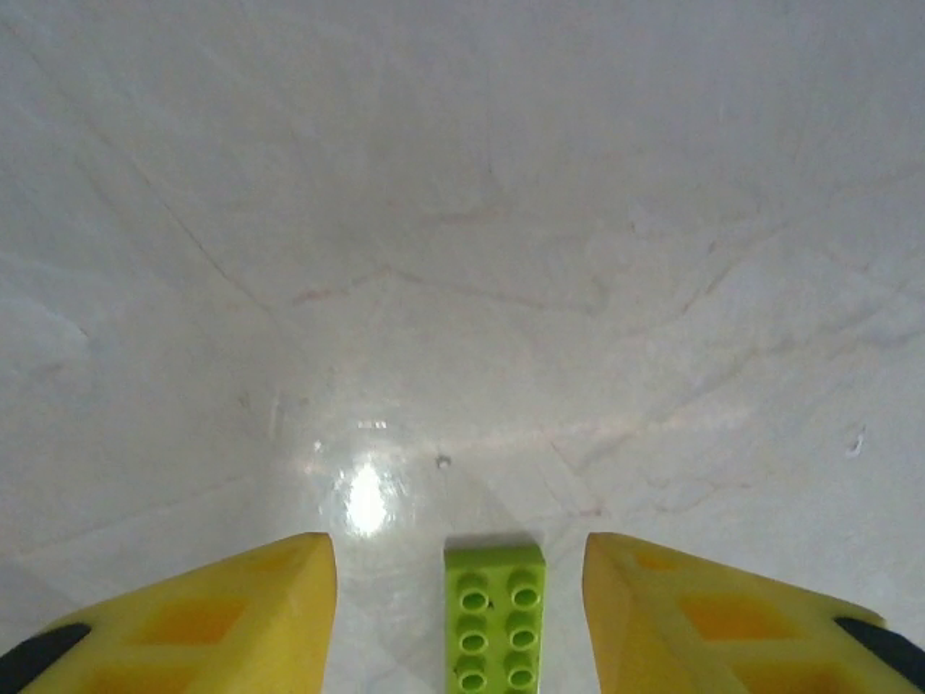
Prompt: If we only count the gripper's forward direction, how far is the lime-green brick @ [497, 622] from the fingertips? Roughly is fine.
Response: About 5 cm along the axis.

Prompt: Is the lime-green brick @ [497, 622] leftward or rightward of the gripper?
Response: Right, as far as I can tell.

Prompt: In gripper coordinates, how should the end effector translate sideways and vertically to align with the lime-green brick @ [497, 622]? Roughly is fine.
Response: Move 1 cm right and 8 cm down.

